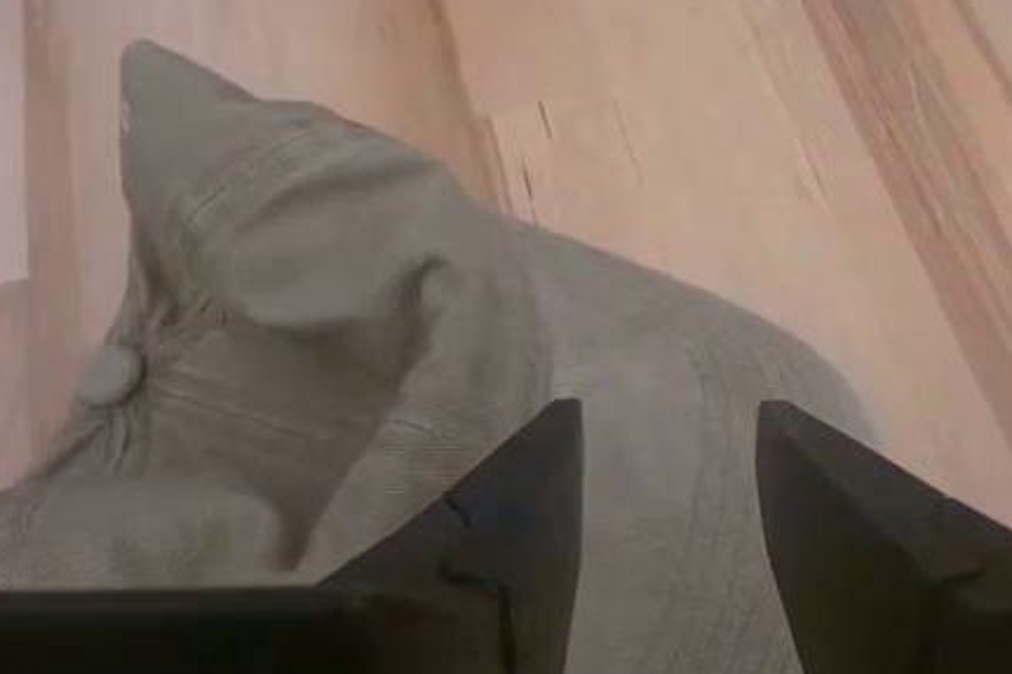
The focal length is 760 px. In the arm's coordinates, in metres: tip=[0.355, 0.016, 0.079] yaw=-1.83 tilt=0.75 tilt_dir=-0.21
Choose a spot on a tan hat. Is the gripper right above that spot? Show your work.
Tan hat: at (358, 325)
Spot straight below the gripper: (665, 511)
Gap right in the picture: about -0.066 m
Gap up in the picture: about 0.032 m
Picture right, in the arm's axes = (cos(yaw), sin(yaw)) = (cos(-1.83), sin(-1.83)) = (-0.256, -0.967)
Picture up, in the arm's axes = (-sin(yaw), cos(yaw)) = (0.967, -0.256)
Move = gap right * picture right + gap up * picture up = -0.066 * (-0.256, -0.967) + 0.032 * (0.967, -0.256) = (0.048, 0.056) m
New position = tip + move = (0.355, 0.016) + (0.048, 0.056) = (0.403, 0.072) m
Length of the move = sqrt(0.048^2 + 0.056^2) = 0.074 m
Lined up (within 0.02 m)? 0.074 >= 0.02, so no
